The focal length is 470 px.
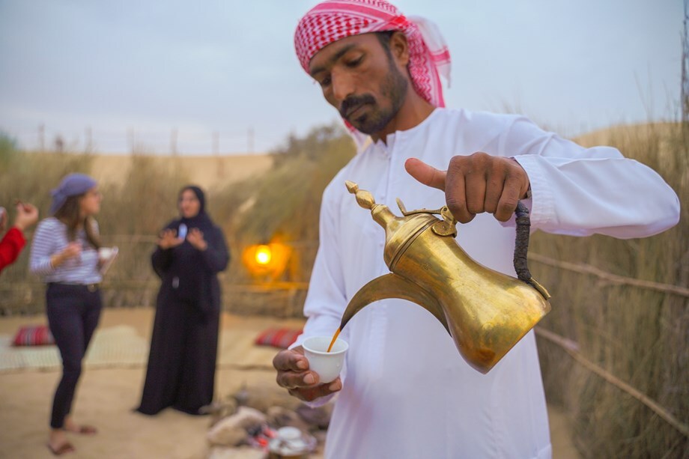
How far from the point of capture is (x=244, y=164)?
35.8 m

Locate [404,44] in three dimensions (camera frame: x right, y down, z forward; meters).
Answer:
(0.20, -0.63, 1.60)

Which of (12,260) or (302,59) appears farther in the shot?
(12,260)

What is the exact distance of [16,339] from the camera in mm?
6148

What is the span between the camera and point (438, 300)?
0.96 metres

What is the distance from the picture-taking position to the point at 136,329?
7574 millimetres

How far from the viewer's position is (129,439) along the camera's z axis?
13.6ft

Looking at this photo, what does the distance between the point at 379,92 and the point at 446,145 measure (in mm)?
266

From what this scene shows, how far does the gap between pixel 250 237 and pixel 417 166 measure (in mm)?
7621

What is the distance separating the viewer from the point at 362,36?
1.49 meters

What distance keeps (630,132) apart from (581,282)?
4.36 feet

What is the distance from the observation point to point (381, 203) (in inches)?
59.2

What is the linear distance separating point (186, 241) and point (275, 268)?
12.4 ft

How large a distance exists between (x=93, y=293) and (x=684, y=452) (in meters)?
4.10

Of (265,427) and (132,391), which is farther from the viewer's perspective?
(132,391)

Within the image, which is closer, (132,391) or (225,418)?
(225,418)

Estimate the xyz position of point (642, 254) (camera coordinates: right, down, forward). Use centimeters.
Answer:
(183, 16, 291)

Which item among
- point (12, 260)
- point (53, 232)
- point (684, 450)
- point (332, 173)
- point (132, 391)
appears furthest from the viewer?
point (332, 173)

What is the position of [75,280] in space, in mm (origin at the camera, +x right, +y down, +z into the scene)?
(-2116, 400, 3730)

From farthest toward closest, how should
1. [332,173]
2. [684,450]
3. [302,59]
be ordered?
[332,173] > [684,450] > [302,59]

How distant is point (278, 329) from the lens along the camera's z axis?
710 centimetres

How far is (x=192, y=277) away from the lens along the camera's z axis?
4355mm

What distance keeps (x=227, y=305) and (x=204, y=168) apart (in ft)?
92.8
